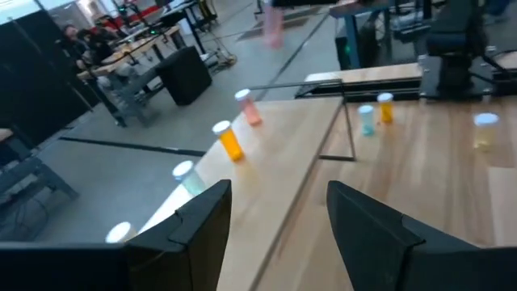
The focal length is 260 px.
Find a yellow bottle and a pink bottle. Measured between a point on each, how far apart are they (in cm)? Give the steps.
Yellow bottle: at (221, 128), depth ≈ 37.4 cm
Pink bottle: at (243, 97), depth ≈ 44.2 cm
Gap across the image ≈ 6.4 cm
Depth gap = 44.2 - 37.4 = 6.8 cm
Straight-line distance = √(gap across the image² + depth gap²) = √(6.4² + 6.8²) = 9.3 cm
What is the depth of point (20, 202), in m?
2.46
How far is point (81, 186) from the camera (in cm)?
276.3
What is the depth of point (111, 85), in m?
3.33
